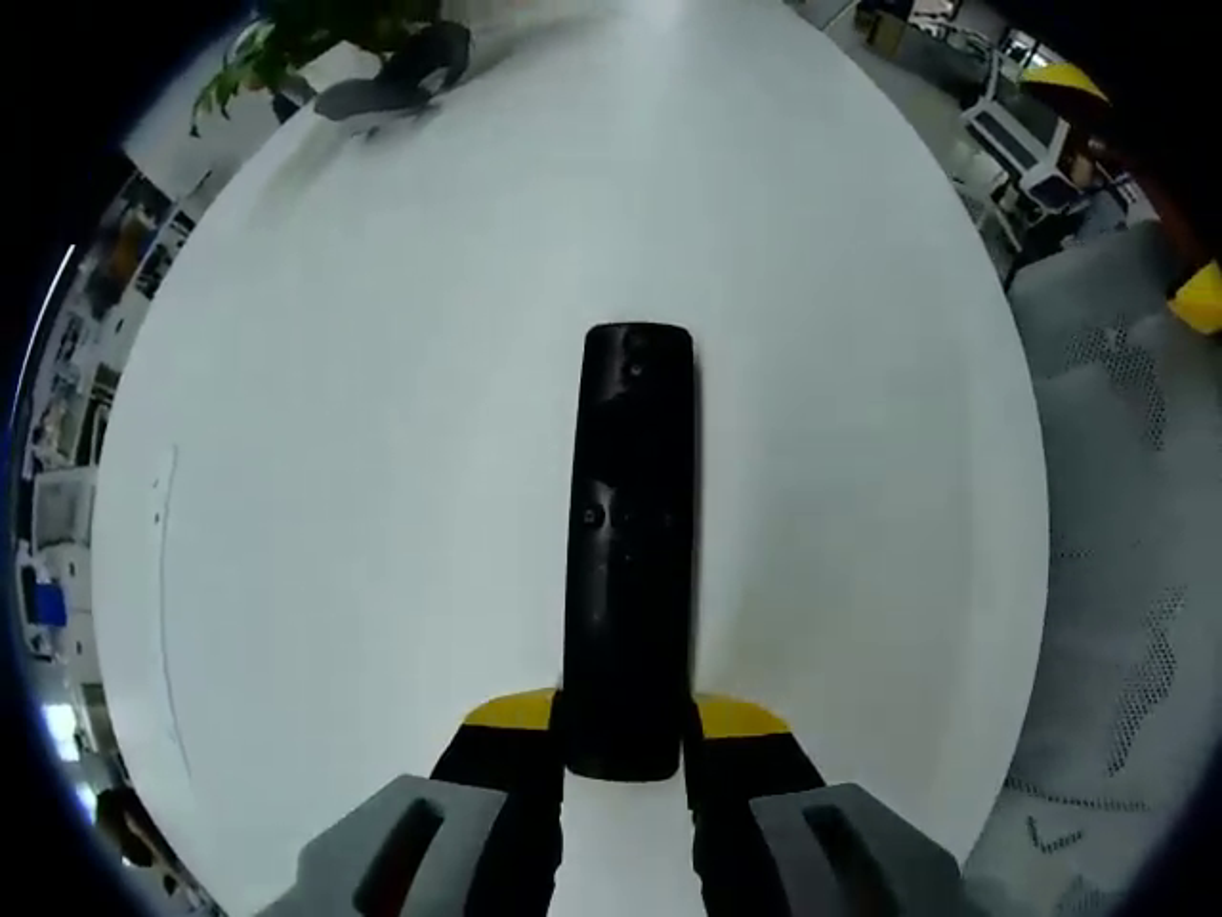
<question>i need the depth for the white table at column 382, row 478
Round it. Spell it out.</question>
<answer>Six inches.</answer>
<question>Let me know whether the long black remote control exceeds 2.6 inches in width.</question>
<answer>Nope.</answer>
